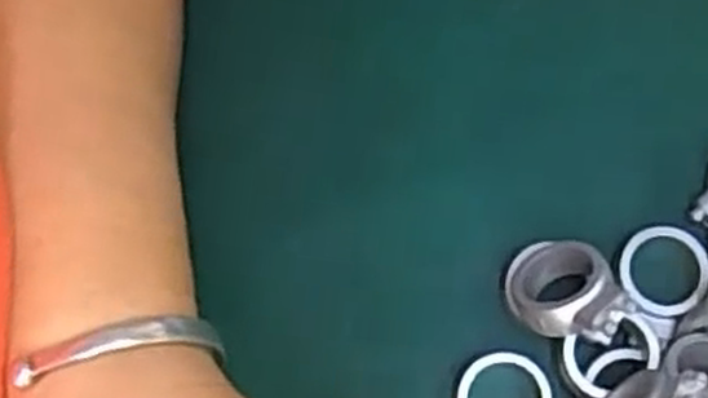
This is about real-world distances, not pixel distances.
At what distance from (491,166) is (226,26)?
9.3 cm

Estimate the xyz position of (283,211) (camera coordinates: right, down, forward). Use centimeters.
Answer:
(-2.0, 0.4, 30.1)

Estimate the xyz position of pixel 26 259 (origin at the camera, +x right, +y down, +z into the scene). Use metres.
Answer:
(-0.069, 0.013, 0.224)

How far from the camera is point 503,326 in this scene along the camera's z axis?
27.7 cm

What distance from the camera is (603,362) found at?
270 millimetres

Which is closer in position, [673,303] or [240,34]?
[673,303]

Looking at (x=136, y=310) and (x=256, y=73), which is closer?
(x=136, y=310)

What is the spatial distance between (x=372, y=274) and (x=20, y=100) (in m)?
0.105

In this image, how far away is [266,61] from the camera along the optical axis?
317 mm

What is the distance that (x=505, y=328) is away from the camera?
0.277 m

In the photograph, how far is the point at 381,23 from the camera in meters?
0.318

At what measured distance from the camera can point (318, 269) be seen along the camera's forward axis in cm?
29.3

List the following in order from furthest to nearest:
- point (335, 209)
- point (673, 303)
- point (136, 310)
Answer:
point (335, 209) → point (673, 303) → point (136, 310)

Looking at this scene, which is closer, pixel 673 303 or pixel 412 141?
pixel 673 303

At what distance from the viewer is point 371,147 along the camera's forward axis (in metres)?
0.307

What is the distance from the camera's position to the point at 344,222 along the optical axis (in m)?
0.298

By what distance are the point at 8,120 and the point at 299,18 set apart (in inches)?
4.47

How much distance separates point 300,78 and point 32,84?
9.7cm

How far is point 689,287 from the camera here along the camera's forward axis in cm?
27.5

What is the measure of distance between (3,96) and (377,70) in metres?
0.118

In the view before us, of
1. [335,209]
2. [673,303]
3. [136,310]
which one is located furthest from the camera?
[335,209]

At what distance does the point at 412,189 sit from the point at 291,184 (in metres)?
0.036

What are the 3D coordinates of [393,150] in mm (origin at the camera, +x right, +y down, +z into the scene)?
(12, -14, 305)
